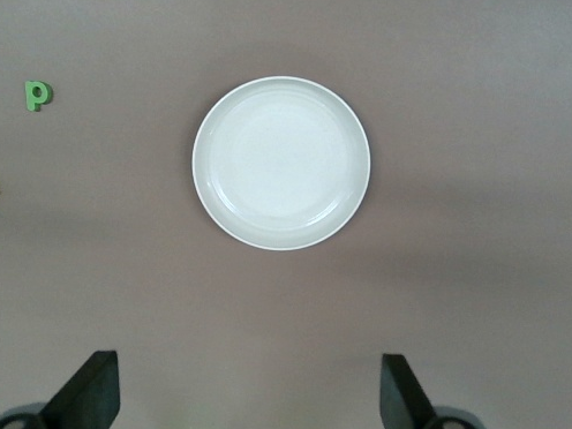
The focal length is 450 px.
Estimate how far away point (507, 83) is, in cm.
49.8
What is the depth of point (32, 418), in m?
0.110
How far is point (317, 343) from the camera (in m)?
0.591
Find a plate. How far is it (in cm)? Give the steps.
Location: (281, 150)
Opposite edges: (193, 163), (369, 163)
Span in the image = 369 - 193 = 176 px
Real span ~ 19.8 cm
Depth = focal length * real span / span in the image = 450 * 19.8 / 176 = 50.6 cm
